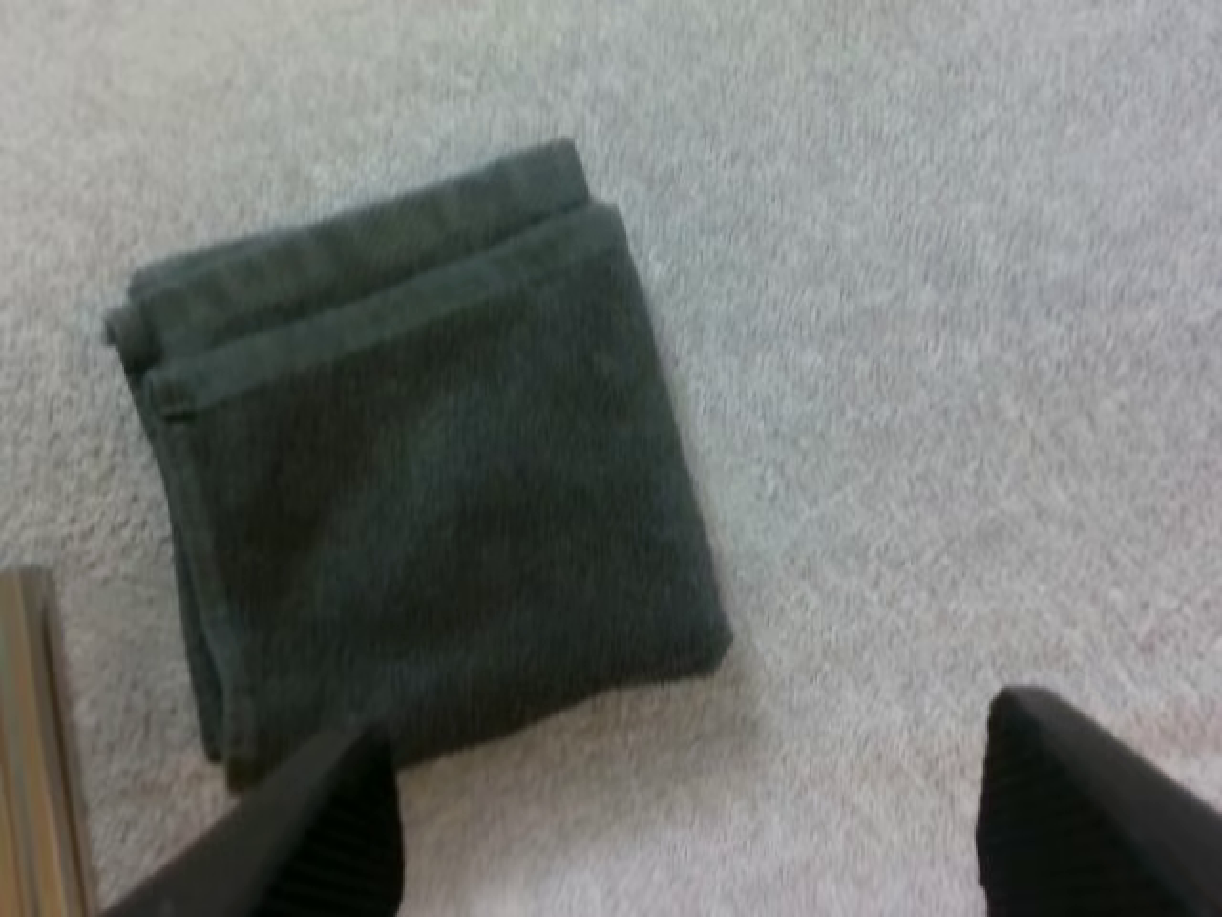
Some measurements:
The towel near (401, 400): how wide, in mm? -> about 142 millimetres
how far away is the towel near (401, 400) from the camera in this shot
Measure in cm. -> about 32.6 centimetres
